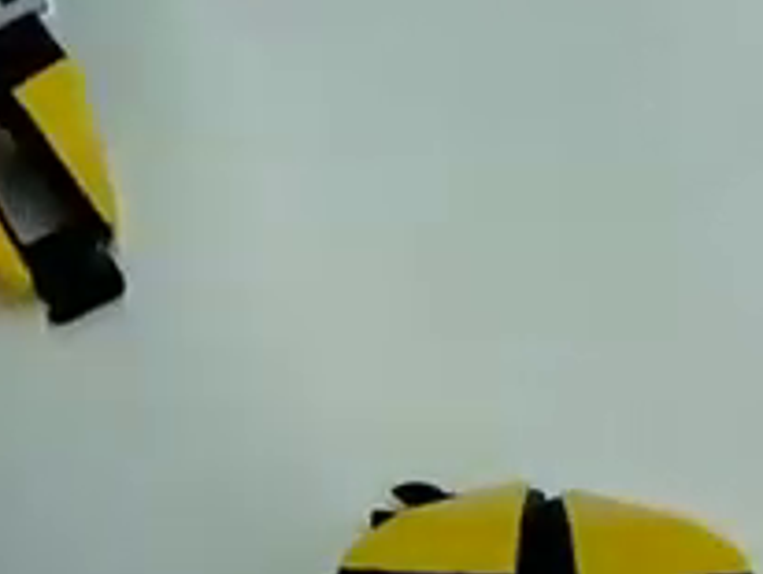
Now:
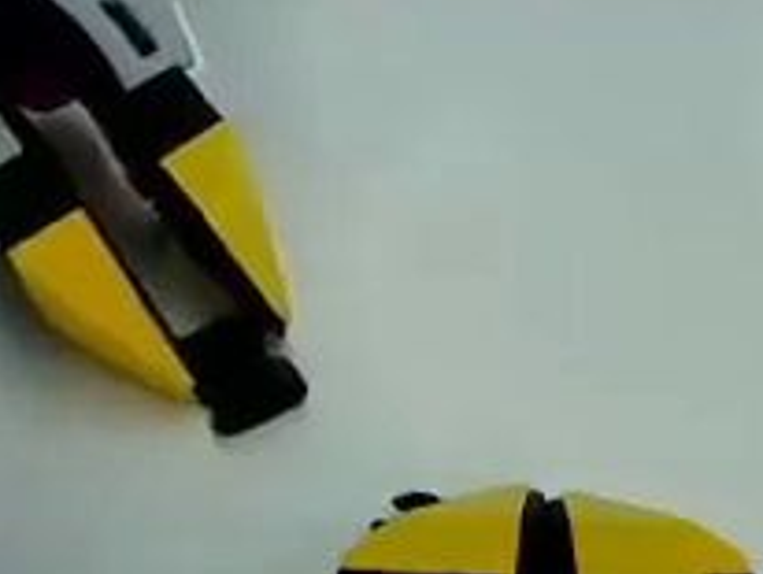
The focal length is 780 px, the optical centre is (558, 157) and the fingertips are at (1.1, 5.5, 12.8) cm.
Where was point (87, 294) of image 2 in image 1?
out of view
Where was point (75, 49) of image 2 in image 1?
out of view
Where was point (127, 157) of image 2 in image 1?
out of view
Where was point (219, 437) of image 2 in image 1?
[53, 326]
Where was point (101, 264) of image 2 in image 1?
out of view
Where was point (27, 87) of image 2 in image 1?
out of view
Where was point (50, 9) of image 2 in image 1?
out of view
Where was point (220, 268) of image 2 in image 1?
[60, 184]
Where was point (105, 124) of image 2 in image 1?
out of view
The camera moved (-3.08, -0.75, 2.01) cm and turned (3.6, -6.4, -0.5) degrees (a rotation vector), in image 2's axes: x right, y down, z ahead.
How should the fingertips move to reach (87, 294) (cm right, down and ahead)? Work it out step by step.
Same point in image 1: out of view, so can't triangulate
Estimated depth ≈ 14.5 cm
Right of the camera ≈ -10.2 cm
Down from the camera ≈ 3.0 cm
From the fingertips = (right, down, depth) - fingertips = (-10.2, 3.0, 14.5) - (1.1, 5.5, 12.8) = (-11.3, -2.5, 1.7) cm
Between the fingers? no
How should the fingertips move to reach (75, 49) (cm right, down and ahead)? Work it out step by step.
Same point in image 1: out of view, so can't triangulate
Estimated depth ≈ 18.1 cm
Right of the camera ≈ -13.1 cm
Down from the camera ≈ -2.9 cm
From the fingertips = (right, down, depth) - fingertips = (-13.1, -2.9, 18.1) - (1.1, 5.5, 12.8) = (-14.2, -8.4, 5.3) cm
Between the fingers? no
